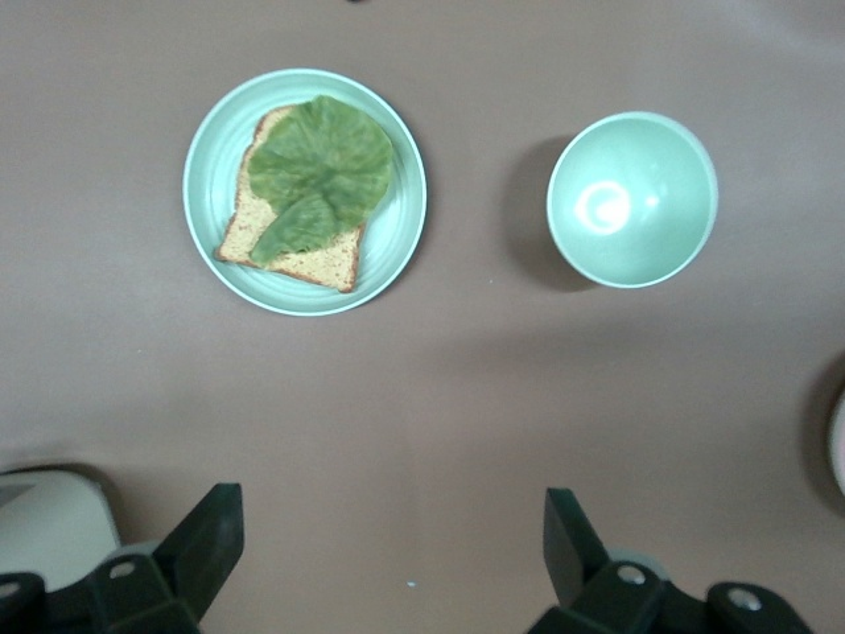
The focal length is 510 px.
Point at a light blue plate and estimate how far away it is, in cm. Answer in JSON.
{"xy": [227, 128], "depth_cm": 42.5}
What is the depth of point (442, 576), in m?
0.49
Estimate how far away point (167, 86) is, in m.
0.43
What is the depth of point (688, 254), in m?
0.41
